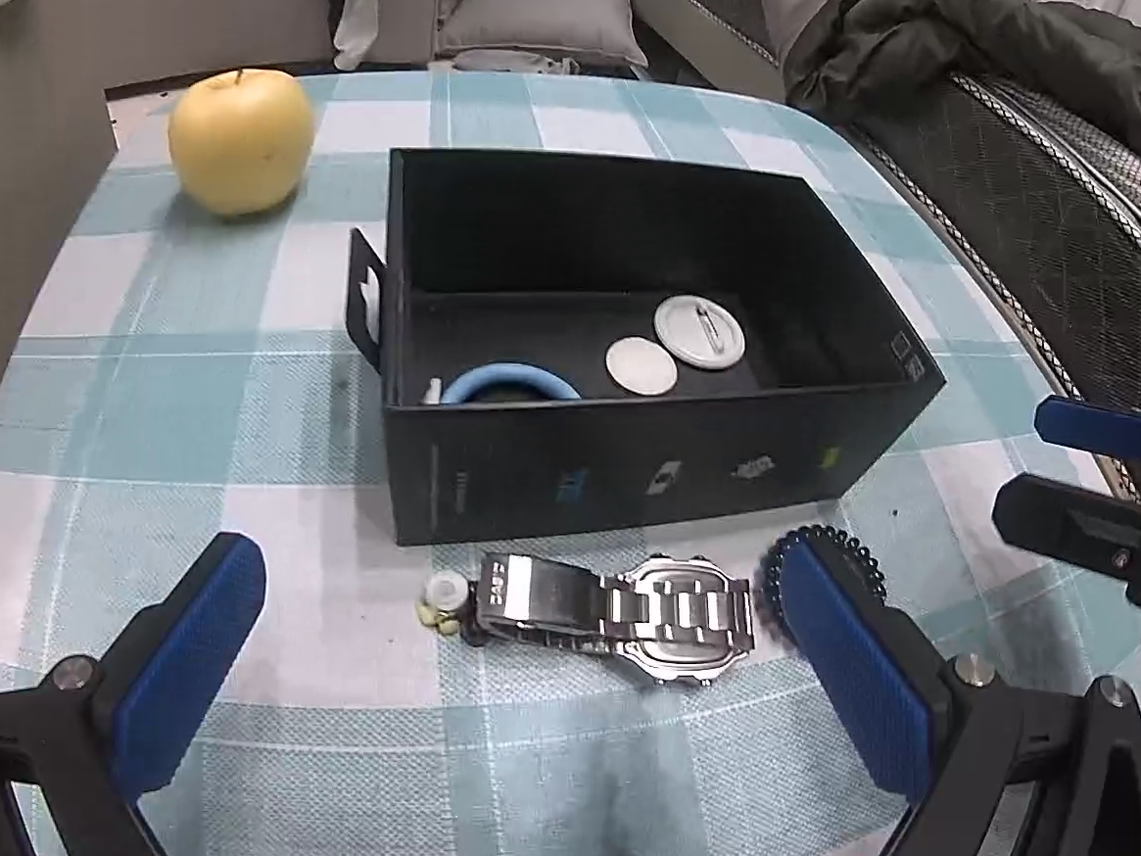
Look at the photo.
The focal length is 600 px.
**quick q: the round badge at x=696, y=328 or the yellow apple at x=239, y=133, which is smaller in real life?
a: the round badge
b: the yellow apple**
a: the round badge

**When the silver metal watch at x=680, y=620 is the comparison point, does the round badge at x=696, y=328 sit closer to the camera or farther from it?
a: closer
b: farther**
b: farther

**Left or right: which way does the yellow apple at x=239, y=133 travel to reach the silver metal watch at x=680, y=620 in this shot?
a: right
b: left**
a: right

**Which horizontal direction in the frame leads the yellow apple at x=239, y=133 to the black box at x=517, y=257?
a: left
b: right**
b: right

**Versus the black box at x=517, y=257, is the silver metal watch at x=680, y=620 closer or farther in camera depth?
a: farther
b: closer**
b: closer

